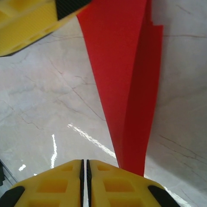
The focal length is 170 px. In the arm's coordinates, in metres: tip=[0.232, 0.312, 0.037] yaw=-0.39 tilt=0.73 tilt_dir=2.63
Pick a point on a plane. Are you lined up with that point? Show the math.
Plane: pixel (125, 86)
Where the gripper would land if lowered vertically: (113, 145)
Offset right in the picture ≈ 0.008 m
Offset up in the picture ≈ 0.042 m
Picture right, in the arm's axes = (cos(yaw), sin(yaw)) = (cos(-0.39), sin(-0.39)) = (0.925, -0.380)
Picture up, in the arm's axes = (-sin(yaw), cos(yaw)) = (0.380, 0.925)
Move = offset right × picture right + offset up × picture up = 0.008 × (0.925, -0.380) + 0.042 × (0.380, 0.925) = (0.023, 0.036) m
New position = tip + move = (0.232, 0.312) + (0.023, 0.036) = (0.255, 0.348) m
Distance to move = √(0.023² + 0.036²) = 0.043 m
Lined up (within 0.02 m)? 0.043 ≥ 0.02, so no
